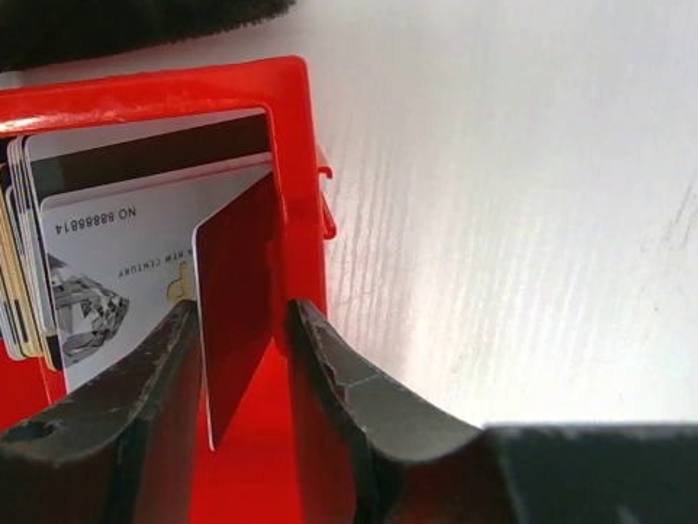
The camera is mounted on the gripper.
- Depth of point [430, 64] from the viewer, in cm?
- Around 21.6 cm.
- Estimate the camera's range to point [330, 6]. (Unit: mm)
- 205 mm, roughly.
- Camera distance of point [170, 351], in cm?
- Maybe 10.2 cm.
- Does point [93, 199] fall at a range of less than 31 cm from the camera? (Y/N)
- Y
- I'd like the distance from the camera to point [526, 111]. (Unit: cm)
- The depth is 22.6 cm.
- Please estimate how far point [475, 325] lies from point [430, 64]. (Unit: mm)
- I'd say 99 mm.
